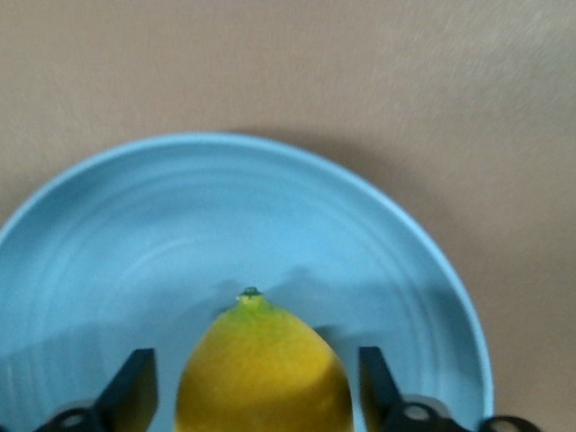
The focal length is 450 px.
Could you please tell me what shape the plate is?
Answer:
Round, with a raised rim
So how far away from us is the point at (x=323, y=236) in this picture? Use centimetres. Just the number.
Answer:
16.7
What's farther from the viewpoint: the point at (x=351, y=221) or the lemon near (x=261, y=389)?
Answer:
point at (x=351, y=221)
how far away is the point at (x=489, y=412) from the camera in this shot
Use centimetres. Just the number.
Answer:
15.9
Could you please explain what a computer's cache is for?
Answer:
A cache keeps frequently used data close at hand so that it can be accessed more quickly.
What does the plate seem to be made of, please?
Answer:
The plate seems to be made of glazed ceramic.
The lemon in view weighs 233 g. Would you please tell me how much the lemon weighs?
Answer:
The lemon weighs 233 g.
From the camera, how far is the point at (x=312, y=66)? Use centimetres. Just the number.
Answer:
16.4
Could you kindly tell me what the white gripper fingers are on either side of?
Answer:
The fingers are black, not white; they're either side of a lemon.
